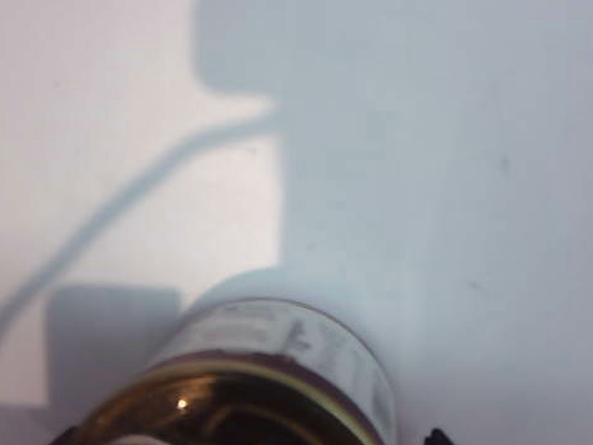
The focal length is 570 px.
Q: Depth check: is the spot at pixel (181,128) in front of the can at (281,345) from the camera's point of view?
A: No.
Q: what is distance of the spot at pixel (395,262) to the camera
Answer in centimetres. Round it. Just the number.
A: 11
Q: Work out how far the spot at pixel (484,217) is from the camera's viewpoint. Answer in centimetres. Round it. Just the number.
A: 11
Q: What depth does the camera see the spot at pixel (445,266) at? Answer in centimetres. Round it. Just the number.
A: 11
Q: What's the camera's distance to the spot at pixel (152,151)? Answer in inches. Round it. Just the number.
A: 5
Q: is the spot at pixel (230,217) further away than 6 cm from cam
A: Yes.
